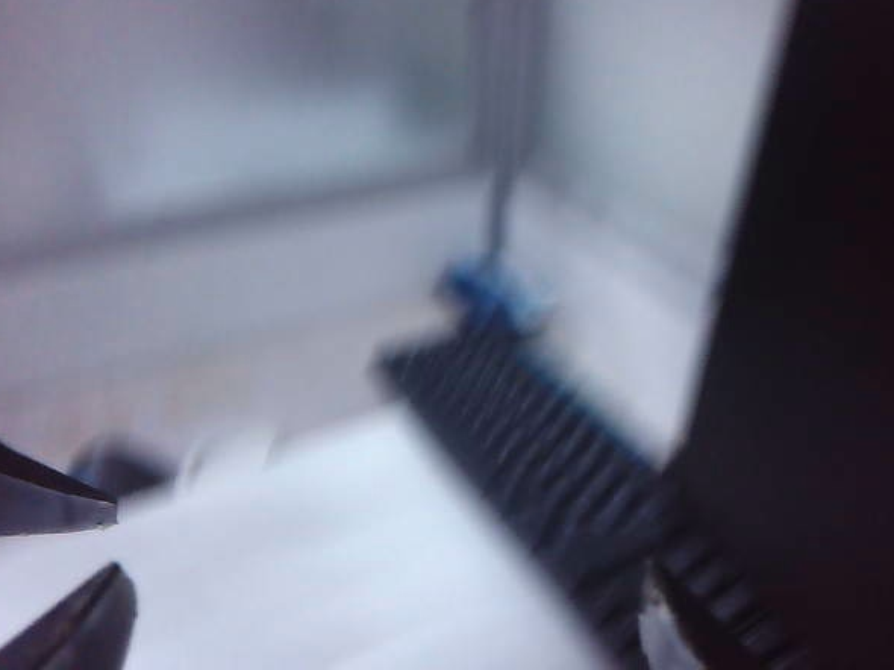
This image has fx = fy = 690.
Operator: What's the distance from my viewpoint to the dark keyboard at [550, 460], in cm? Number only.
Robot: 51.5
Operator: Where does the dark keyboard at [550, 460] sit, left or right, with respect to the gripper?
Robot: right
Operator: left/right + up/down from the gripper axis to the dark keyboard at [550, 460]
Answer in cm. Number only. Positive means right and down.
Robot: (7.6, 28.7)
